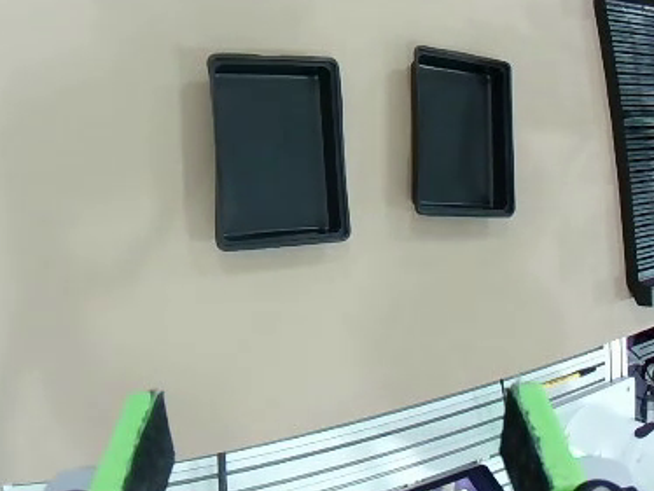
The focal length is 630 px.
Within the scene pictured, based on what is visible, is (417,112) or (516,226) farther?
(516,226)

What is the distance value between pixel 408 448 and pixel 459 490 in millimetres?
106

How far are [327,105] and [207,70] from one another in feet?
0.426

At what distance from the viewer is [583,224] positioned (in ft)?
2.648

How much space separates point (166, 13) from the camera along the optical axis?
23.18 inches

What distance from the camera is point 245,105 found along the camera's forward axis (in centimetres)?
62.3

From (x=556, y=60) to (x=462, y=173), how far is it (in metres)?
0.231

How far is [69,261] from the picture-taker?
0.561 m

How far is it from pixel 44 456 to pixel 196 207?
0.294 m

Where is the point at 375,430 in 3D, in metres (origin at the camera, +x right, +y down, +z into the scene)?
(0.066, 0.257, 0.847)

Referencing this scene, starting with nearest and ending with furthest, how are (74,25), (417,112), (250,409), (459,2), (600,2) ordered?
(74,25) → (250,409) → (417,112) → (459,2) → (600,2)

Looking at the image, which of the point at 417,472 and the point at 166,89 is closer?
the point at 166,89

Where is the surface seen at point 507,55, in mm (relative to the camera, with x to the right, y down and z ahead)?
(230, -240, 752)

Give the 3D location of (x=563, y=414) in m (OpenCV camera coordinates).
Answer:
(0.387, 0.283, 0.962)

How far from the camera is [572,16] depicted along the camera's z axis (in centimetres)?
79.9

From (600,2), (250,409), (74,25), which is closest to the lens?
(74,25)

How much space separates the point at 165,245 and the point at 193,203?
0.162 ft

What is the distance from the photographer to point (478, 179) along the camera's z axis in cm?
73.6

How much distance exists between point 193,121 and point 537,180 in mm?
439

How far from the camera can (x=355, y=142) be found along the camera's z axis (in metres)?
0.674

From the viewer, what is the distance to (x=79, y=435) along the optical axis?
1.862 feet

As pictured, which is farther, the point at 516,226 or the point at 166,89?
the point at 516,226

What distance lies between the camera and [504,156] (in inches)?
28.54
